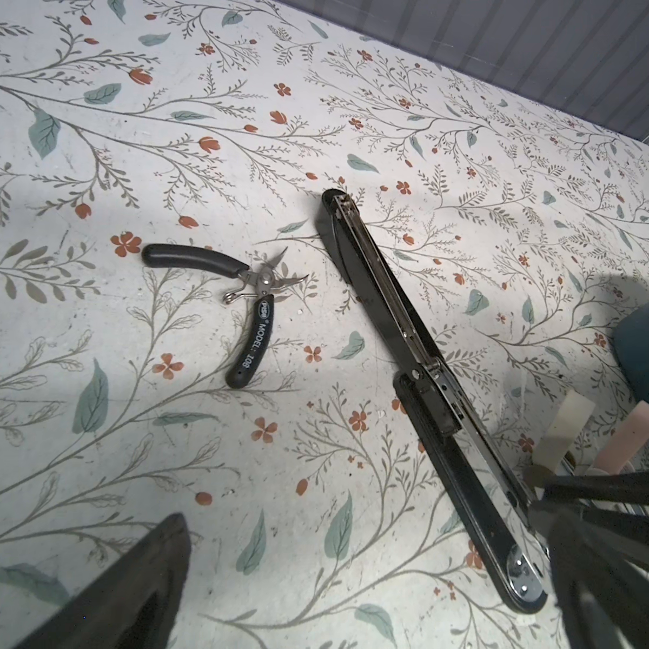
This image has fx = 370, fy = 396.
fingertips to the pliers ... 7.6in
